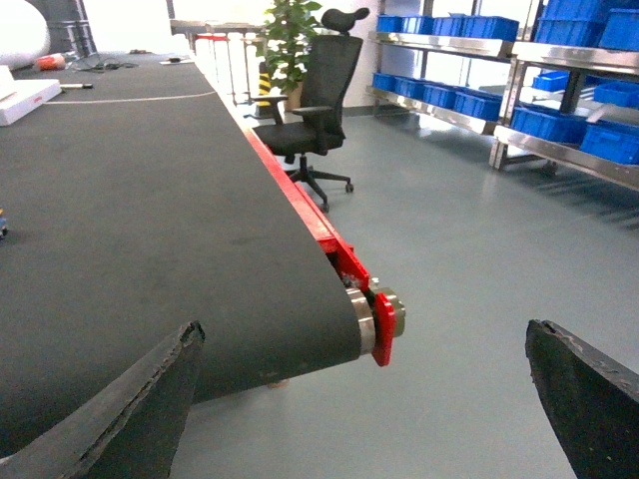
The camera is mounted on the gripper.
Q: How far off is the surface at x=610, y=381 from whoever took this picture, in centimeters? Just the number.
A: 7.6
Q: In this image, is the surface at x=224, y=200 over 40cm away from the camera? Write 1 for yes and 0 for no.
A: 1
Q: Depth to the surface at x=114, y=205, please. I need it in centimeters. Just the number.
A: 68.5
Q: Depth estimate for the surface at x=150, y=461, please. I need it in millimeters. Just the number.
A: 78
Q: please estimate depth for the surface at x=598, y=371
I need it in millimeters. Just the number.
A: 79
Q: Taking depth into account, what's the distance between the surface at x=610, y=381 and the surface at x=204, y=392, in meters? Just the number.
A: 0.401
